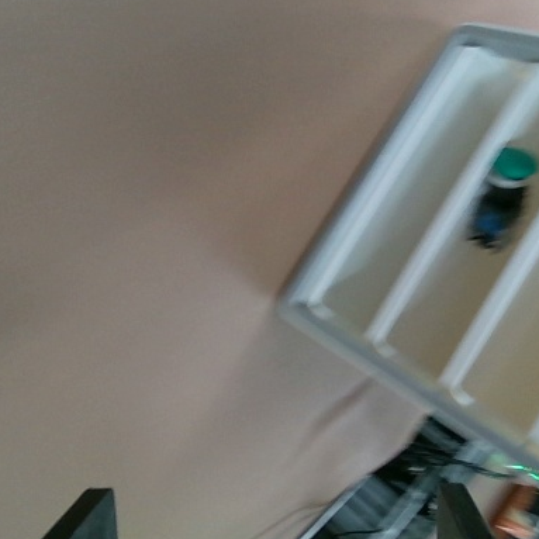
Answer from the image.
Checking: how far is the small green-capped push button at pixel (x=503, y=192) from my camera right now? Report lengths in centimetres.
~41.5cm

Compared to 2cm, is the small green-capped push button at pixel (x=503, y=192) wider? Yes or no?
yes

